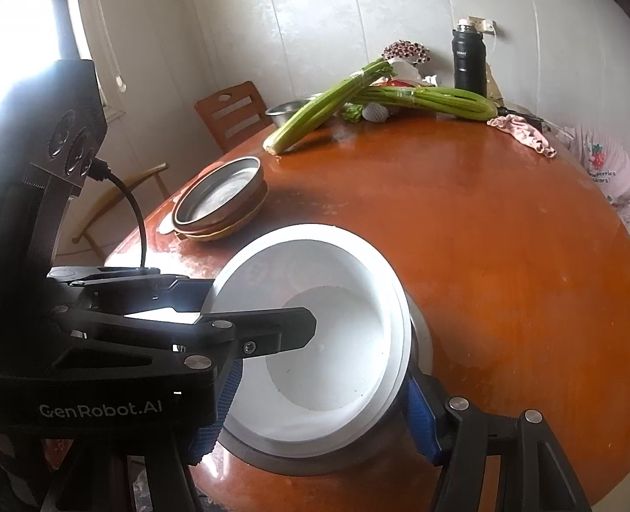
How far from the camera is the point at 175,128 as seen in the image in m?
1.12

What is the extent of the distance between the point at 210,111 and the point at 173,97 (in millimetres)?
275

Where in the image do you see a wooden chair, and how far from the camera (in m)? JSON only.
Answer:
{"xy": [234, 114], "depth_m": 1.162}

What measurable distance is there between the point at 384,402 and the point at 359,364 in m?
0.04

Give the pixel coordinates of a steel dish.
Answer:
(221, 198)

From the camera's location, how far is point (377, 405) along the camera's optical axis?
85mm

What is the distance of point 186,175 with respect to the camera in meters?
1.26

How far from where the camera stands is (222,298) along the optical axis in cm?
14.0

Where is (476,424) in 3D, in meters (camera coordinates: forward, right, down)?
(0.056, 0.047, 0.047)

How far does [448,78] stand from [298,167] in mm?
979

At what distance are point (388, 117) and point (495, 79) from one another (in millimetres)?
757

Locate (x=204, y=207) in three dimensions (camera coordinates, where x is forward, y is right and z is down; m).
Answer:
(0.369, -0.161, -0.074)

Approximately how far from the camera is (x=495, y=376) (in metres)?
0.15

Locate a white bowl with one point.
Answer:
[322,329]

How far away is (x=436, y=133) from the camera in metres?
0.49

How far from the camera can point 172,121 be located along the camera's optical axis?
3.582 ft

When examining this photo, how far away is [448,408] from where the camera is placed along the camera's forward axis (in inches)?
2.58

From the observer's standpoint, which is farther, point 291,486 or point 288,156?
point 288,156

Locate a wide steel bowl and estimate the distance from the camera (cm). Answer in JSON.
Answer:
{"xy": [322, 461], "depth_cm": 9.9}

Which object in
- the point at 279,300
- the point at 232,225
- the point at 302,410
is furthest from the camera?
the point at 232,225

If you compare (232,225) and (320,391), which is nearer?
(320,391)
